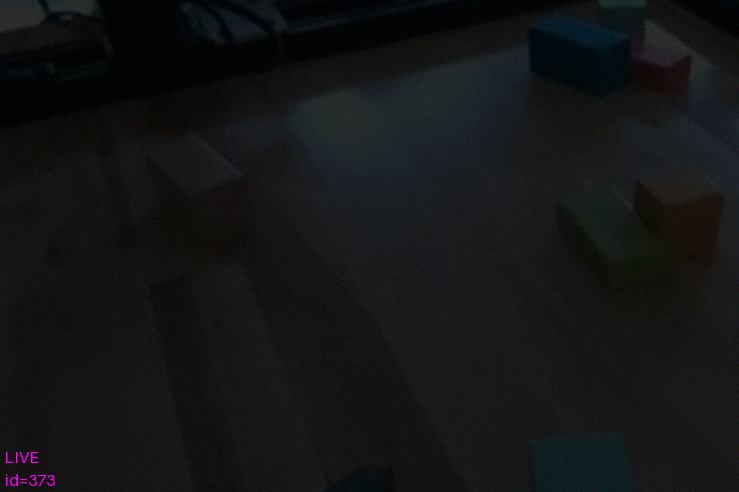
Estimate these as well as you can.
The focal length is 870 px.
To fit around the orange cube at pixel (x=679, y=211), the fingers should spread 4 centimeters.
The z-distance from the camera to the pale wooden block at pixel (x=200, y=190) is 41 centimeters.
